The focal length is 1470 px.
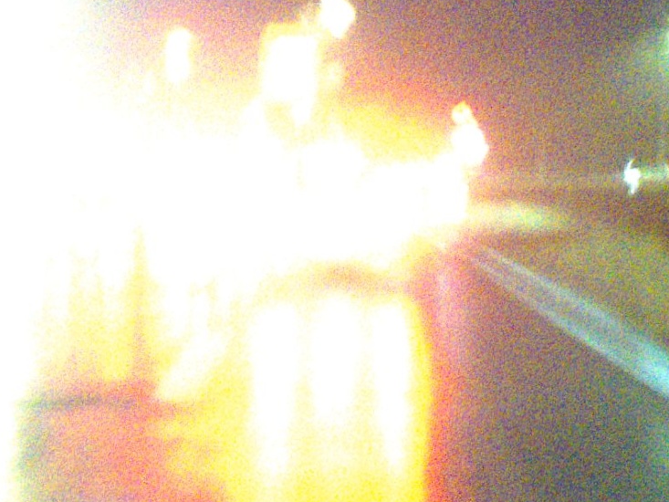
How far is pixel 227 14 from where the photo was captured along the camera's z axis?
67132mm

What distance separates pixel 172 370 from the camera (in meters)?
10.1

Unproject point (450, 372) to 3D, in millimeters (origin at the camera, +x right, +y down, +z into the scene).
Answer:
(790, 790, 10054)

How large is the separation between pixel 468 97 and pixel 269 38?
9.76m

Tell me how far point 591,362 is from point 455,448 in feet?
10.9

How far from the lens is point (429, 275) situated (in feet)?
54.1

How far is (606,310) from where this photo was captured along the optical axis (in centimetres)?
1448

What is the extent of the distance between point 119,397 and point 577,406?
2787 mm

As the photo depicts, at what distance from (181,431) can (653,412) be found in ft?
9.09

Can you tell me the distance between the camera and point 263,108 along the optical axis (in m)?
67.6

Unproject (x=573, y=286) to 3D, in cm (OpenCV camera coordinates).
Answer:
(285, 41, 1750)

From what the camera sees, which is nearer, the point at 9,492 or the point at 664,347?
the point at 9,492

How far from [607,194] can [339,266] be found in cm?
5675

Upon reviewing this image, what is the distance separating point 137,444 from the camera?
7.71m

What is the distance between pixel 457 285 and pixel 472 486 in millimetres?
9845

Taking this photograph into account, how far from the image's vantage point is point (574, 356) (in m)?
11.0

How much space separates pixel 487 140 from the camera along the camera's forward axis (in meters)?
69.5

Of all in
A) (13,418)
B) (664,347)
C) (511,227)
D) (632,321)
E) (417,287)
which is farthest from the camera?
(511,227)

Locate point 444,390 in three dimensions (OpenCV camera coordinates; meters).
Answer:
(0.71, 0.85, 9.54)

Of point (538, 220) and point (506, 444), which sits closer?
point (506, 444)

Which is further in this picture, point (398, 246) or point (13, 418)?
point (398, 246)

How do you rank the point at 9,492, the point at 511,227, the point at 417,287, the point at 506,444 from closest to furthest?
1. the point at 9,492
2. the point at 506,444
3. the point at 417,287
4. the point at 511,227

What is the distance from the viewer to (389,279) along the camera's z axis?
54.8 ft
